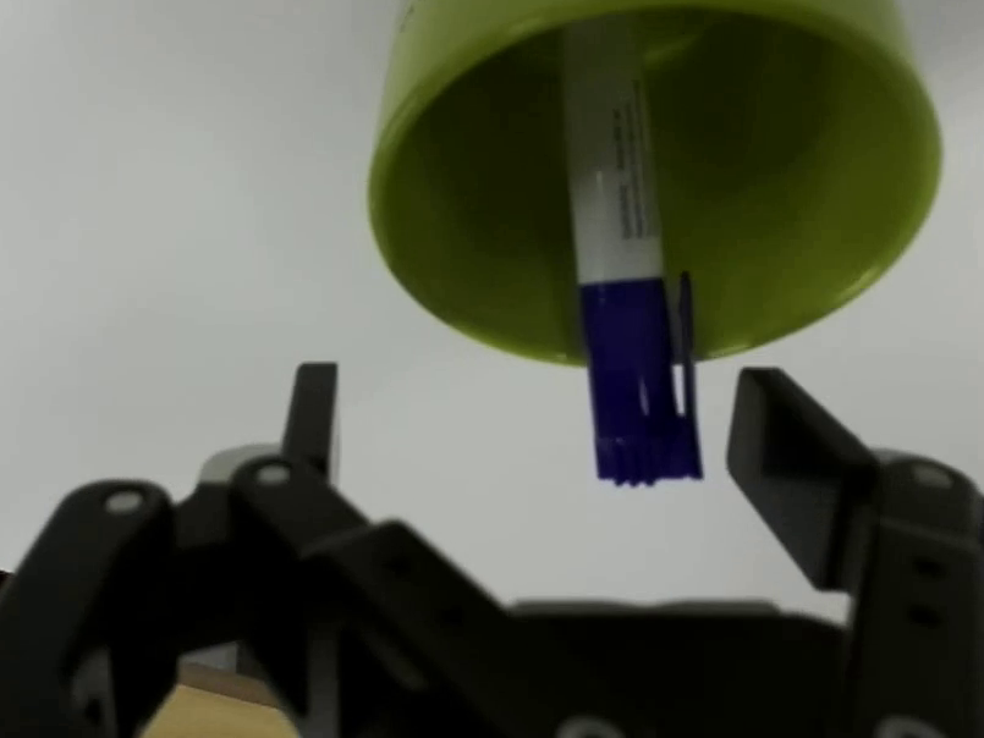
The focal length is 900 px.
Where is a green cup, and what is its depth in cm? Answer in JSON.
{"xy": [763, 152], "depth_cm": 18.5}
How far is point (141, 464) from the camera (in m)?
0.47
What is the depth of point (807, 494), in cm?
13.8
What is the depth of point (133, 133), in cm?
27.5
